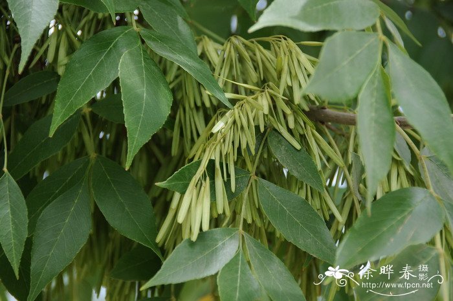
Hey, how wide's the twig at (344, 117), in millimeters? 8 millimeters, roughly.
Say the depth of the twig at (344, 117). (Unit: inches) It's 24.0 inches away.
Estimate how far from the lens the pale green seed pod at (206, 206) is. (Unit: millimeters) 534 millimeters.
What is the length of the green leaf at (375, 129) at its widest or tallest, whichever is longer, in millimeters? That's around 74 millimeters.
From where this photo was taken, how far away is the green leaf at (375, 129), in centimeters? The camera is 46.9 centimeters from the green leaf at (375, 129).
